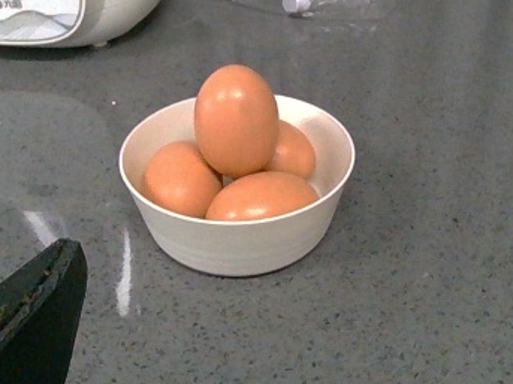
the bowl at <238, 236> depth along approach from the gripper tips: 126 millimetres
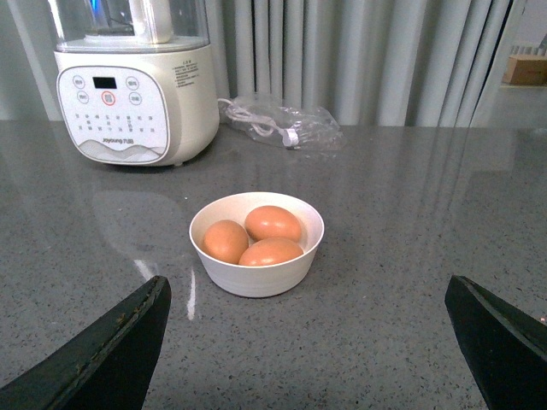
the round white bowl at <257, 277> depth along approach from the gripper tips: 124 millimetres
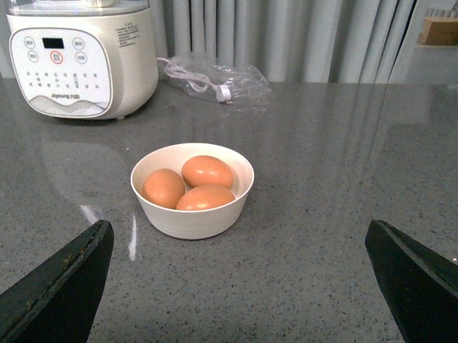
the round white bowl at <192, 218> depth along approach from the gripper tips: 125 millimetres
